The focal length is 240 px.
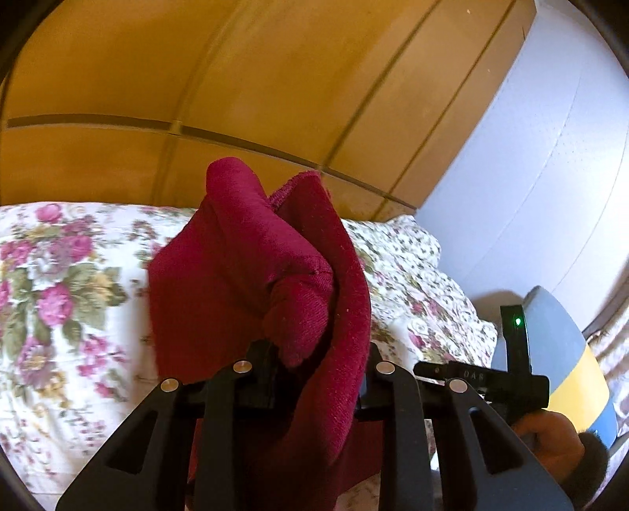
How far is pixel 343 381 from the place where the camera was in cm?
6.9

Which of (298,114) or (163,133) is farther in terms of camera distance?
(298,114)

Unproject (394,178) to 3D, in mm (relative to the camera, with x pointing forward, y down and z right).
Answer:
(833, -315, 297)

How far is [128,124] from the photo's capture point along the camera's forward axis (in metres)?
0.261

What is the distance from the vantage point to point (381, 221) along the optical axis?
100.8cm

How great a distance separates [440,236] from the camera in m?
1.113

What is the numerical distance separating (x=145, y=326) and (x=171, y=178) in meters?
0.307

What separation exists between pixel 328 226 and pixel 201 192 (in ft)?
1.403

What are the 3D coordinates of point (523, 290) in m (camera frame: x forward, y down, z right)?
(0.826, 0.127, 0.979)

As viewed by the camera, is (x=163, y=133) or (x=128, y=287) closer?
(x=128, y=287)

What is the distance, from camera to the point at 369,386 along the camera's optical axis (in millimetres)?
72

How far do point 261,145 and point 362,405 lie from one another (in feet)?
1.653

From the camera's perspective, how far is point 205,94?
1.021 feet

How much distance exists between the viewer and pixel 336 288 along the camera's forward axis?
0.338 feet

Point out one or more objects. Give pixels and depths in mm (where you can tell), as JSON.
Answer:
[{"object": "red garment", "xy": [251, 283]}, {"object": "wooden panelling", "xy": [236, 78], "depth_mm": 319}, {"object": "floral bedspread", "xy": [59, 283]}]

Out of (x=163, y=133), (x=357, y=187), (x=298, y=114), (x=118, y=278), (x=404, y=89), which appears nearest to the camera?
(x=118, y=278)

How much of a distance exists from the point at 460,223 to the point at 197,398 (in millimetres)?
1255

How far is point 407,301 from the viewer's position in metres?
0.594
